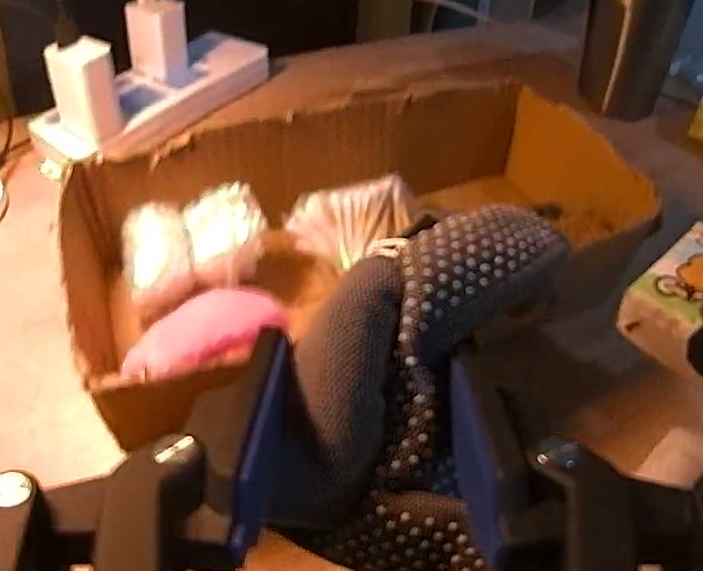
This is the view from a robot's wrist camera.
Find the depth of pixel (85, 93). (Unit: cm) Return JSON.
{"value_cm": 29.4}

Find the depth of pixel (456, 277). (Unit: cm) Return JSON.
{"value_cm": 11.8}

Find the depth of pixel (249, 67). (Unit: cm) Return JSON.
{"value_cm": 40.6}

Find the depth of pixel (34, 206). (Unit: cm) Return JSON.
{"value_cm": 31.3}

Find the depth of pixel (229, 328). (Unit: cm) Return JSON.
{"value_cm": 18.1}

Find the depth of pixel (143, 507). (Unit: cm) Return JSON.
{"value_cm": 6.8}

